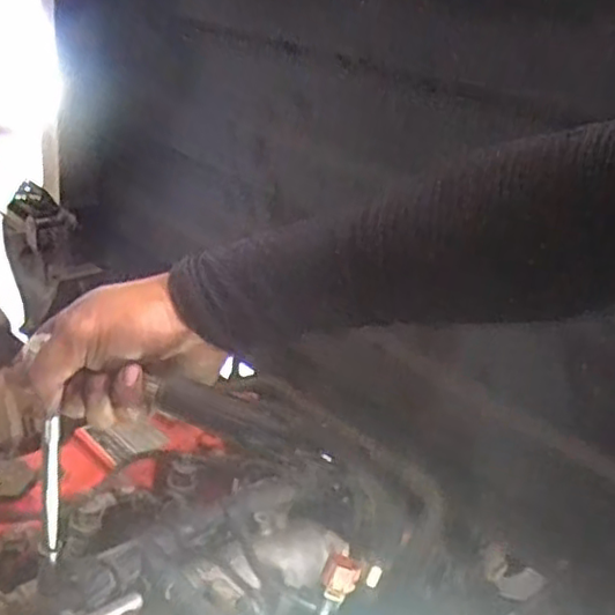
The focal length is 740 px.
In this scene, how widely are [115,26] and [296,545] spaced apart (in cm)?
95.5

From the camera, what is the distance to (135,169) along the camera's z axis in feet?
4.499

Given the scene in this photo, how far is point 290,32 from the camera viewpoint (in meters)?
1.042

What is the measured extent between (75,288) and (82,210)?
17.11 inches

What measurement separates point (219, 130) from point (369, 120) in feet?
1.026

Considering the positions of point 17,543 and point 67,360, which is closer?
point 67,360

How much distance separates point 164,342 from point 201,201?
35.93 inches

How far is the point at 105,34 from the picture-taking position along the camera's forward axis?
126.4 cm

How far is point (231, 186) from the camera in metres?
1.264

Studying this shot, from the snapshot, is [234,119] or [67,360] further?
[234,119]

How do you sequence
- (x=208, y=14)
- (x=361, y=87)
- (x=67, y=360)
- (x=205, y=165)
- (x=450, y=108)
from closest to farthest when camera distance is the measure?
(x=67, y=360), (x=450, y=108), (x=361, y=87), (x=208, y=14), (x=205, y=165)

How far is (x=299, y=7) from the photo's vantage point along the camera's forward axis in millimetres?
991

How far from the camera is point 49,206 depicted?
131.1 cm

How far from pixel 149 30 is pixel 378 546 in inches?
35.31

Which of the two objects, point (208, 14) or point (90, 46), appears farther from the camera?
point (90, 46)

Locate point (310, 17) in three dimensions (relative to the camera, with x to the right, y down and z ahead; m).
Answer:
(0.004, -0.400, 0.999)

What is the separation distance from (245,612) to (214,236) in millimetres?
877

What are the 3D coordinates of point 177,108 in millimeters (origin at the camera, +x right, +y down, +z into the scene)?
(-231, -355, 1292)

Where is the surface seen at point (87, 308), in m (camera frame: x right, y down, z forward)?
(-0.130, 0.000, 0.433)

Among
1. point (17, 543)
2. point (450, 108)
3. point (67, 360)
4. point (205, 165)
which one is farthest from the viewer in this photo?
point (205, 165)

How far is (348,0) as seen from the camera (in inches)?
36.52

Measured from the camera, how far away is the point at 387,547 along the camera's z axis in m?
0.850

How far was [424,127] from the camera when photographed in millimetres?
957
